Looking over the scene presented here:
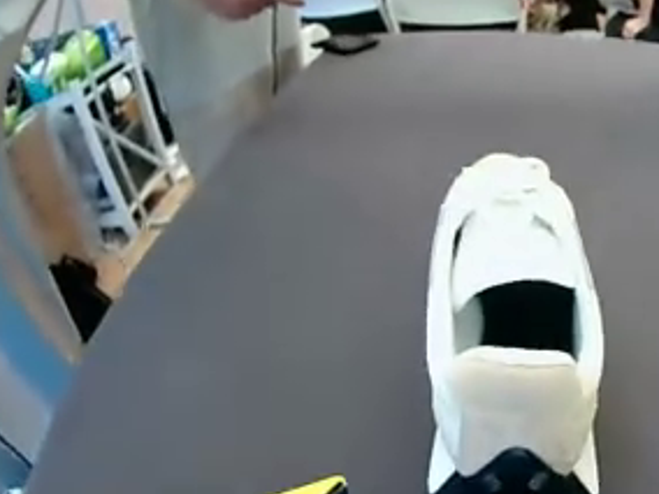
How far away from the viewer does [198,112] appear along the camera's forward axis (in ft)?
3.004

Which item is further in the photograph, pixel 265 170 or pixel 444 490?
pixel 265 170

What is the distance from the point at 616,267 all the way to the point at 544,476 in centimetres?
23.0

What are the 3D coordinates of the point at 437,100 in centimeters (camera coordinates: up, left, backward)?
(20.2, -13.7, -64.5)

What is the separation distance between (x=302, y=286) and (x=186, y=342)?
0.362 ft

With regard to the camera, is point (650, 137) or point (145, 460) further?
point (650, 137)

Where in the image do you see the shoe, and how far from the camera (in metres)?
(516, 323), 0.263 metres

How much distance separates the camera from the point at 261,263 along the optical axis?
44.9cm

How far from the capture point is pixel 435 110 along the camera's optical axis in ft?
2.031

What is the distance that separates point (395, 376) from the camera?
31.5cm

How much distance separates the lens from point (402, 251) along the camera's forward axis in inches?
16.20

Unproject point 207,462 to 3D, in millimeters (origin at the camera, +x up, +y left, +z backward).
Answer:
(-136, 92, -303)

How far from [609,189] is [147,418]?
1.507 ft

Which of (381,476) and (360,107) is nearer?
(381,476)

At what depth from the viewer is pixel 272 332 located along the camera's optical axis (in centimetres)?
37.8

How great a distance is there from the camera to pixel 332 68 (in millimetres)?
850

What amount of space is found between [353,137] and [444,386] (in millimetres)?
451

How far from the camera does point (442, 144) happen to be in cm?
54.0
